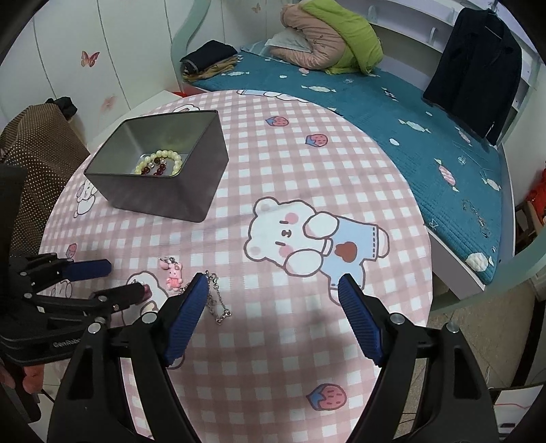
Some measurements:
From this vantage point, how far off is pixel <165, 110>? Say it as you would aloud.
Thirty-two centimetres.

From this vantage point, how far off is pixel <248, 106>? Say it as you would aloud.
Thirty centimetres.

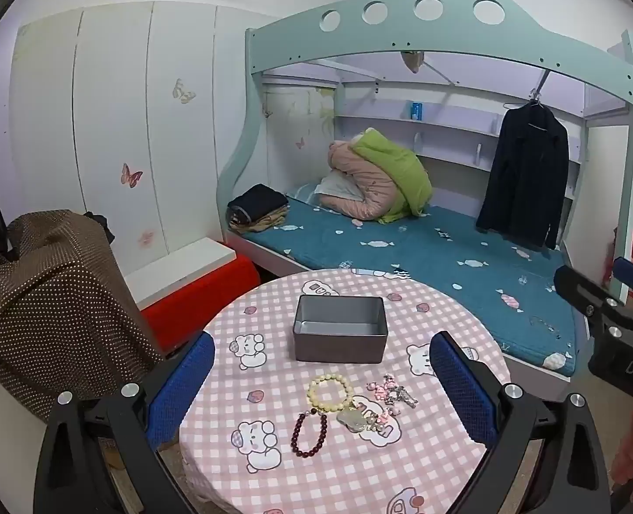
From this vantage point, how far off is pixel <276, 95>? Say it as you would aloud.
One hundred fifty-four centimetres.

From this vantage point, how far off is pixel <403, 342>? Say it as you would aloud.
Forty-four centimetres.

